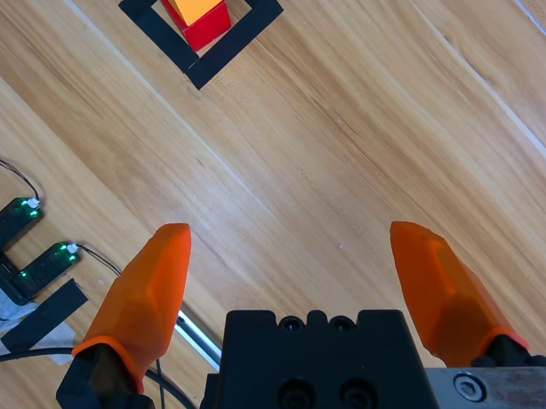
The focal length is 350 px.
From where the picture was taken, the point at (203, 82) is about 12.2 in away.
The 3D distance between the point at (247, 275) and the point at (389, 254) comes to 5.1 in.
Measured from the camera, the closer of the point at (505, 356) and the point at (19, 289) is the point at (505, 356).
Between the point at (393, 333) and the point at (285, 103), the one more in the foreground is the point at (393, 333).
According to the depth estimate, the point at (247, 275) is 12.4 in from the camera.
